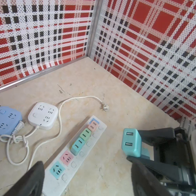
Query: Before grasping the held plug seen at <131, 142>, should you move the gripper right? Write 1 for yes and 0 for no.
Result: 1
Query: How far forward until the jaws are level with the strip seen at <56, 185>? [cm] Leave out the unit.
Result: 14
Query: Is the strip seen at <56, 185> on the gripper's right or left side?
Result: left
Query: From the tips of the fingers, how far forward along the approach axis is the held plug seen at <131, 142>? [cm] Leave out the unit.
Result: 9
